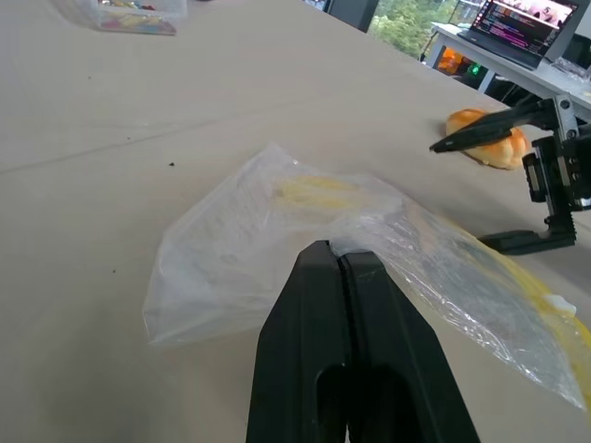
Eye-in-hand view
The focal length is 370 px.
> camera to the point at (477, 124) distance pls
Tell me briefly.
Depth: 25 centimeters.
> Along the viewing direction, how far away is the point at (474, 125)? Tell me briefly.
Depth: 25 centimeters.
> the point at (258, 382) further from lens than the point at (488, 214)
No
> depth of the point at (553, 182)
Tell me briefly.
Roughly 24 centimeters from the viewpoint.
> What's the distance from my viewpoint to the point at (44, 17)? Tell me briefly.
Close to 32 centimeters.
